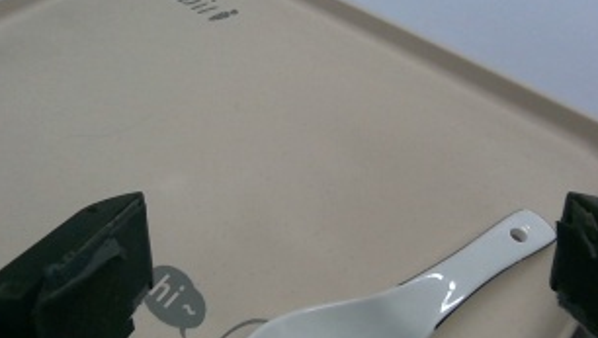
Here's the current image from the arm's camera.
distance from the spoon at (370, 333) to pixel (161, 83) = 7 in
the spoon at (370, 333) distance to camera = 6 in
further back: pixel (309, 303) or pixel (161, 83) = pixel (161, 83)
pixel (12, 124) depth value = 9 in
which farther pixel (387, 278) or pixel (239, 149) = pixel (239, 149)
distance camera to pixel (147, 71) = 10 in
camera depth of pixel (442, 188) = 7 in
Distance (pixel (239, 149), pixel (442, 188)) = 4 in
